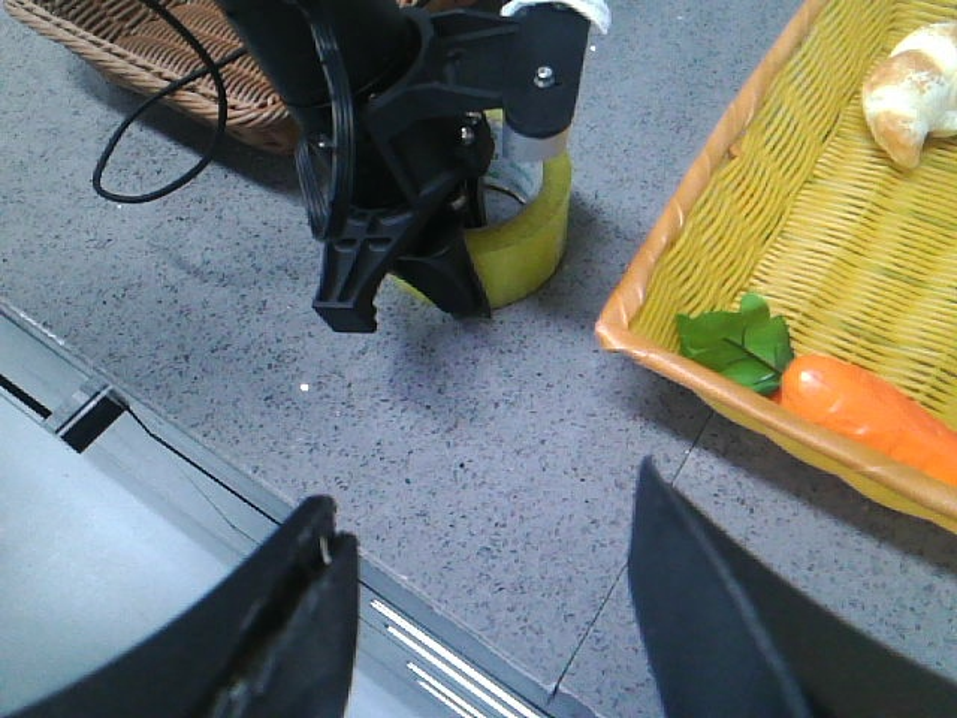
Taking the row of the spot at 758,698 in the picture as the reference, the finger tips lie above it.
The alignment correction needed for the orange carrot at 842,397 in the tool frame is 14.8 centimeters right and 5.8 centimeters down.
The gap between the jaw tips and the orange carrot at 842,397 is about 24.2 centimeters.
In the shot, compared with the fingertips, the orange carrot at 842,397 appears higher.
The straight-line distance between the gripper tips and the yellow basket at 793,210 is 36.4 centimeters.
